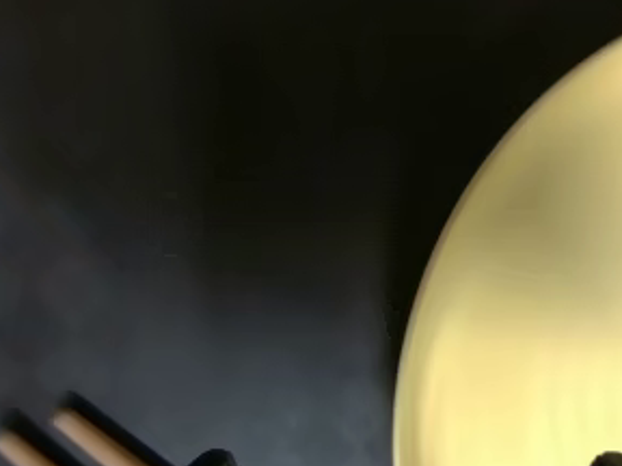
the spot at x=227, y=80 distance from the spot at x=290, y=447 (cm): 8
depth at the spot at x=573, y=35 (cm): 16
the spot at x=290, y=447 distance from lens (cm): 16
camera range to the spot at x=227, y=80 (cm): 15
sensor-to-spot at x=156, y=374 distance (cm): 15
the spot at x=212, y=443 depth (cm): 16
